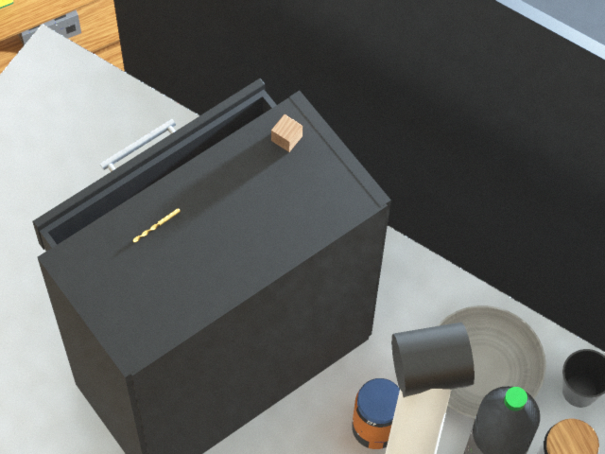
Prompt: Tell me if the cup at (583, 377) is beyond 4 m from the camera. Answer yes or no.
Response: No

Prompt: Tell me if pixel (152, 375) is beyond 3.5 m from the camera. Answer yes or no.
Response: No

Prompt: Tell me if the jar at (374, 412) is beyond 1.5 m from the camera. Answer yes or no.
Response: Yes

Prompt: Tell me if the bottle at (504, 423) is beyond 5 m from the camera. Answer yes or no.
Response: No

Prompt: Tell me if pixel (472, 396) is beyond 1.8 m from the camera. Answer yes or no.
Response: Yes

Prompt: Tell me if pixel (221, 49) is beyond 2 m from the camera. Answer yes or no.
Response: Yes

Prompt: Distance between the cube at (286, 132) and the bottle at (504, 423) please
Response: Approximately 0.51 m

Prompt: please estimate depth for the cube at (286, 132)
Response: Approximately 2.32 m

